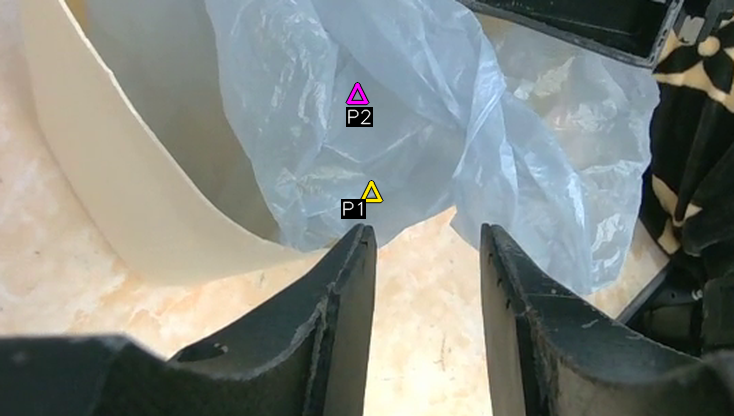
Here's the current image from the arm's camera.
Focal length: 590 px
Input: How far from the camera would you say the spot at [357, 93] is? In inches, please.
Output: 6.5
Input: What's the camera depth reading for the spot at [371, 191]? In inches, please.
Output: 6.8
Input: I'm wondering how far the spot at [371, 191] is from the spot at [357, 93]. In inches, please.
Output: 1.1
